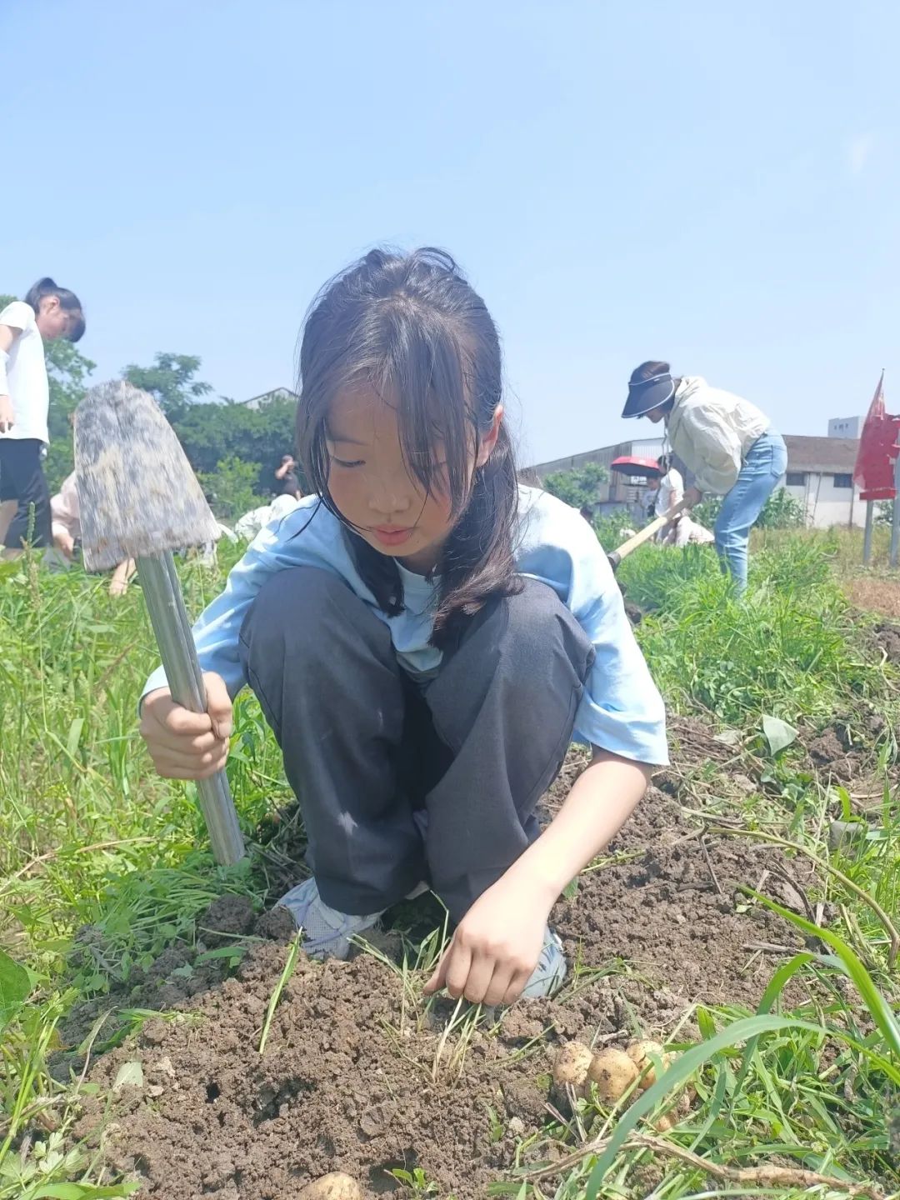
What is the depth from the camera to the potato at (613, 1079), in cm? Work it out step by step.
Opposite edges: (633, 1060), (600, 1099)
Actual size parallel to the image plane ≈ 6.2 cm
Size in pixels = √((633 - 600)² + (1099 - 1060)²) = 51 px
Focal length ≈ 840 px
Distance = focal length × actual size / size in pixels = 840 × 6.2 / 51 = 102.1 cm
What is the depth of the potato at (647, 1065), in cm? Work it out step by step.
Opposite edges: (672, 1053), (641, 1088)
Actual size parallel to the image plane ≈ 5.9 cm
Size in pixels = √((672 - 641)² + (1088 - 1053)²) = 47 px
Distance = focal length × actual size / size in pixels = 840 × 5.9 / 47 = 105.4 cm
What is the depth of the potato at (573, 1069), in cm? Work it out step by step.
Opposite edges: (578, 1041), (563, 1088)
Actual size parallel to the image plane ≈ 6.1 cm
Size in pixels = √((578 - 563)² + (1088 - 1041)²) = 49 px
Distance = focal length × actual size / size in pixels = 840 × 6.1 / 49 = 104.6 cm
